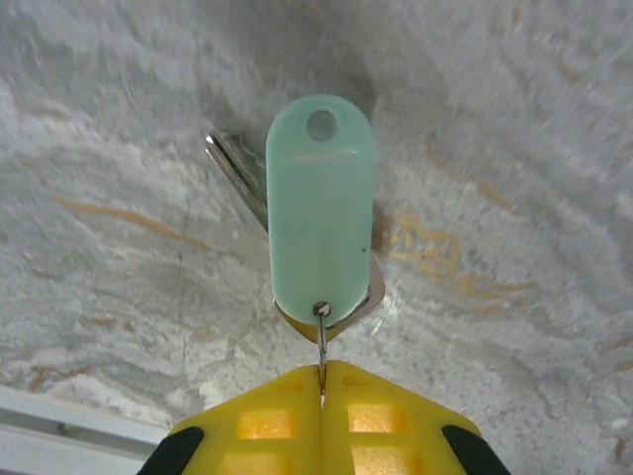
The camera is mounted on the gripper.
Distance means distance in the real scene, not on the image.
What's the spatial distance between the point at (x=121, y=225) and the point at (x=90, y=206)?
7 mm
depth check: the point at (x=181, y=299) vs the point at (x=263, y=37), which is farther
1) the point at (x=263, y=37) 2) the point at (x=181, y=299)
2)
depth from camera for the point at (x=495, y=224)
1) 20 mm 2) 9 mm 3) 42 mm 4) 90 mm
4)
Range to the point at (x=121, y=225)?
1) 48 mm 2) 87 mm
2)
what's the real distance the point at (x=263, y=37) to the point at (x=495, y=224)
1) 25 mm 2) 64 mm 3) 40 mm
2)
